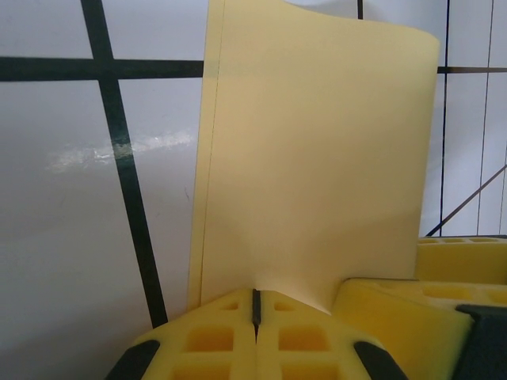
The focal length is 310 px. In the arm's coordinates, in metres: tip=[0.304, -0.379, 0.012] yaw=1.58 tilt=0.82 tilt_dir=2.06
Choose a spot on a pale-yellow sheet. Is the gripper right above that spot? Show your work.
Pale-yellow sheet: at (318, 100)
Where the gripper would land: (248, 301)
Gap right in the image ≈ 0.027 m
Gap up in the image ≈ 0.062 m
Image right, in the arm's axes = (cos(yaw), sin(yaw)) = (cos(1.58), sin(1.58)) = (-0.009, 1.000)
Image up, in the arm's axes = (-sin(yaw), cos(yaw)) = (-1.000, -0.009)
Move = gap right * image right + gap up * image up = 0.027 * (-0.009, 1.000) + 0.062 * (-1.000, -0.009) = (-0.062, 0.026) m
New position = tip + move = (0.304, -0.379) + (-0.062, 0.026) = (0.242, -0.353) m
Length of the move = sqrt((-0.062)^2 + 0.026^2) = 0.067 m
Lined up (within 0.02 m)? 0.067 >= 0.02, so no
